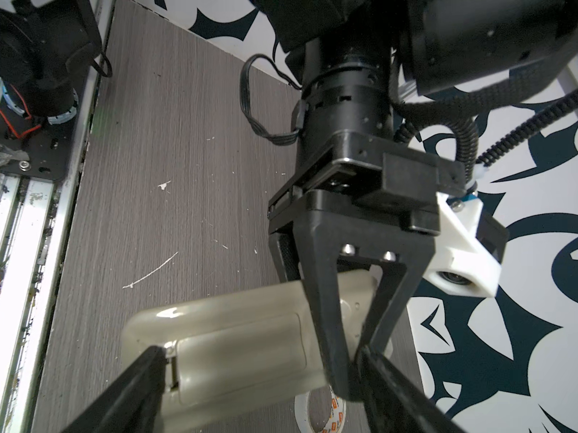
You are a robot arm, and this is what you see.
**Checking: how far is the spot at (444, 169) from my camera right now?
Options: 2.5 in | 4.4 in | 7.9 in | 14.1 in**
4.4 in

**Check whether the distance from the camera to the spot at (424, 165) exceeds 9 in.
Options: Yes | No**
No

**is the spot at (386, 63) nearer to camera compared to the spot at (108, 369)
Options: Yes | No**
Yes

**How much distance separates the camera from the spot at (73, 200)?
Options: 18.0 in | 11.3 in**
11.3 in

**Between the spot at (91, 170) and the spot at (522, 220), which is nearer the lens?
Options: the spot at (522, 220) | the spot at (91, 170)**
the spot at (91, 170)

